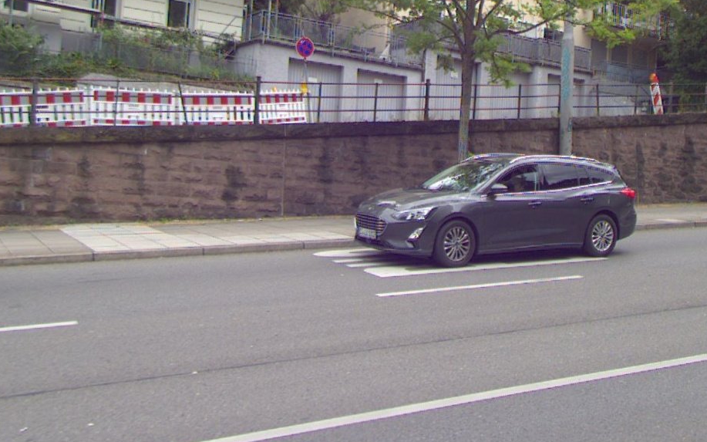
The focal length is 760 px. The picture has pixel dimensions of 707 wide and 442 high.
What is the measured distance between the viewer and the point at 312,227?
12777 mm

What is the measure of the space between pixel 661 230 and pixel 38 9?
19.4 m

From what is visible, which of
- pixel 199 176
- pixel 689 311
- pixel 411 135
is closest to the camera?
pixel 689 311

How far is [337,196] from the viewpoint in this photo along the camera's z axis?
16.9 m

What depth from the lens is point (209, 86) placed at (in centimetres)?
2445

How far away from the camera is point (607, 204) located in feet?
38.9

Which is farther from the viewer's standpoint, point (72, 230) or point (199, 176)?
point (199, 176)

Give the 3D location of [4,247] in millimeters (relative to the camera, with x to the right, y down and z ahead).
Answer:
(-4484, 312, 9911)

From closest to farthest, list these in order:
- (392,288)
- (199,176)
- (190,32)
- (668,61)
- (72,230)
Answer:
(392,288) → (72,230) → (199,176) → (190,32) → (668,61)

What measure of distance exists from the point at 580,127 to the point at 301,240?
11.8m

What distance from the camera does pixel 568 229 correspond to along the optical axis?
443 inches

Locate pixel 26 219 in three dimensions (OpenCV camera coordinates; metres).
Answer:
(-5.80, -0.04, 13.64)

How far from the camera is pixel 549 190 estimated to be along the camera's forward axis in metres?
11.1

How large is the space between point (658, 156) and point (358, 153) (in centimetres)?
1009

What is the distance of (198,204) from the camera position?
1535cm

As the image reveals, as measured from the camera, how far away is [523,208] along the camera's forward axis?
35.4ft

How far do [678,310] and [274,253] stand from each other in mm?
5366

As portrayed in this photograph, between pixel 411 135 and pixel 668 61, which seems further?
pixel 668 61

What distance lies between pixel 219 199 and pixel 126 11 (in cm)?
1305

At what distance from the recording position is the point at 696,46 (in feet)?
109

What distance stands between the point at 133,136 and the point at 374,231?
20.5ft

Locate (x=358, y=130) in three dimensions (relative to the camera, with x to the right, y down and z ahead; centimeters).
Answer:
(11, -197, 1718)

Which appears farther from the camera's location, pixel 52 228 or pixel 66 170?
pixel 66 170
